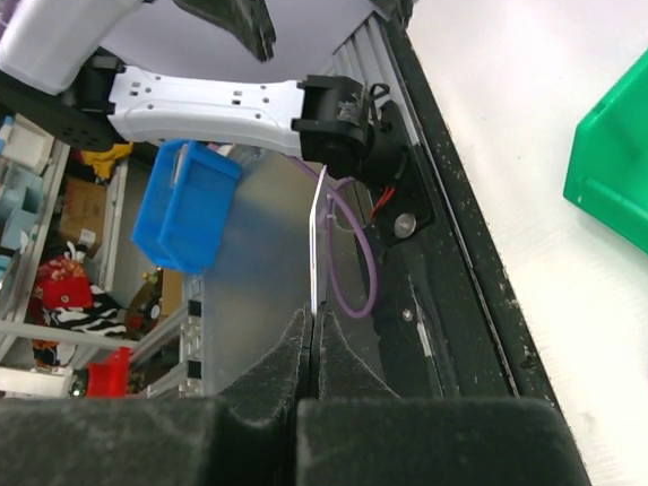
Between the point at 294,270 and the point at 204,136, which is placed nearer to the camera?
the point at 204,136

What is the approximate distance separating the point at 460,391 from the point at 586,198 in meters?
0.194

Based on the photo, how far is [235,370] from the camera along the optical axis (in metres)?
0.671

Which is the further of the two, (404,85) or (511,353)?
(404,85)

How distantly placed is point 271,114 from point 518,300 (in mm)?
285

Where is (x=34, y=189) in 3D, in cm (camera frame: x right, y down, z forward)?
(-132.0, -24.4, 204.6)

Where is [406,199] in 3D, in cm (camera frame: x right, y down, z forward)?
(9.4, -4.9, 50.7)

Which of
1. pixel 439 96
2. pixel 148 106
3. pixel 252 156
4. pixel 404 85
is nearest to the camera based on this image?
pixel 148 106

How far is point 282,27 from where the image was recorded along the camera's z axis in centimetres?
68.8

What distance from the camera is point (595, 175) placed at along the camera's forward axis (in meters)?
0.325

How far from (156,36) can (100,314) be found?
1.528 m

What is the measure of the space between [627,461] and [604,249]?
5.99 inches

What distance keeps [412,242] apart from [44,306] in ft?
5.967

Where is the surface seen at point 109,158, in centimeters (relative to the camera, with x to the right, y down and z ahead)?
(-113.8, -44.6, 238.2)

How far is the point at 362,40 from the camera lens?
684 mm

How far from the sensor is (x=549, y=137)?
401 mm

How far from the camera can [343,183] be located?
600 mm

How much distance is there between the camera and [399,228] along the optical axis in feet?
1.646

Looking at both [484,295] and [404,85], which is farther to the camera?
[404,85]

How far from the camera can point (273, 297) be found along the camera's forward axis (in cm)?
65.4

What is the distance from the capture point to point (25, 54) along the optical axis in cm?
37.7

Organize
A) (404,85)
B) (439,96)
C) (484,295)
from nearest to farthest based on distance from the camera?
(484,295), (439,96), (404,85)

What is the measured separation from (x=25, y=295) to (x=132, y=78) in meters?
1.713
